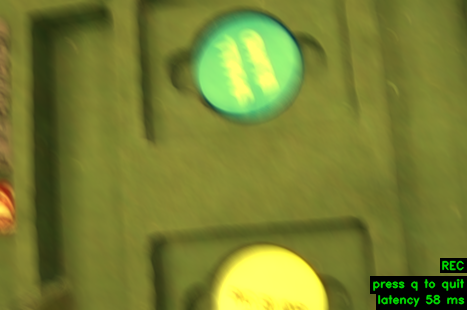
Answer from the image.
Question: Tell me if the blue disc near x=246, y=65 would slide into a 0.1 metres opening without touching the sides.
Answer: yep

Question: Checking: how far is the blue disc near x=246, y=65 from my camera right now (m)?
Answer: Looks like 0.243 metres.

